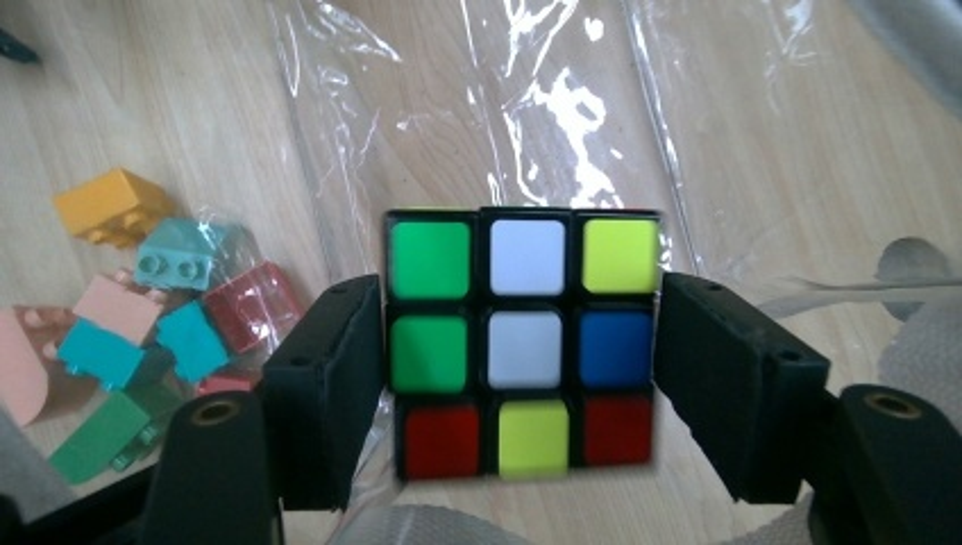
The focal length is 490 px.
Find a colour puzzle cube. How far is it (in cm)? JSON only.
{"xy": [522, 284], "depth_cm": 10.0}
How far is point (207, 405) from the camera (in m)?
0.066
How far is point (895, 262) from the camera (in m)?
0.297
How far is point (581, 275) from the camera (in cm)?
10.2
